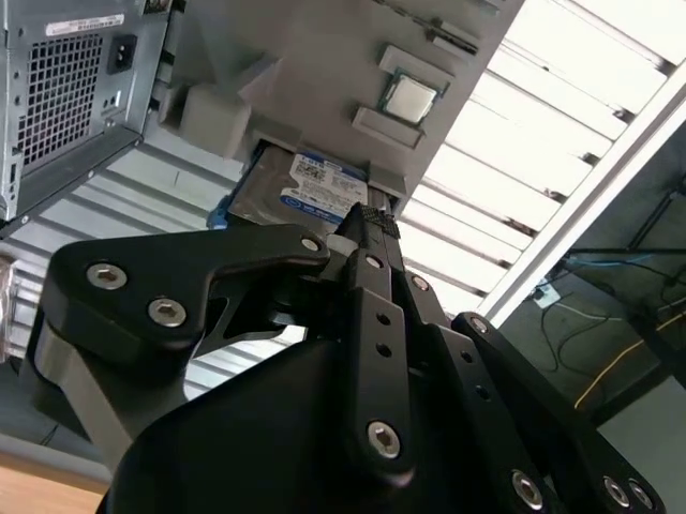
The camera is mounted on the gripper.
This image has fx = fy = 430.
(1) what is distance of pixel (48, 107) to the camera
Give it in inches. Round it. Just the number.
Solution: 9
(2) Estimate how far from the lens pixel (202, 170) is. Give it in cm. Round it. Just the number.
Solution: 38
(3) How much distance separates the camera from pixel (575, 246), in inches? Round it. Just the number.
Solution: 52
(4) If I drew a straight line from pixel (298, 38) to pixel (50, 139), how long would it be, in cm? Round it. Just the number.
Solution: 18
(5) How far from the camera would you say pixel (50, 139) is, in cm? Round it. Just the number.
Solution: 25
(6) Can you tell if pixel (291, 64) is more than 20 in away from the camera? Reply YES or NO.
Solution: NO
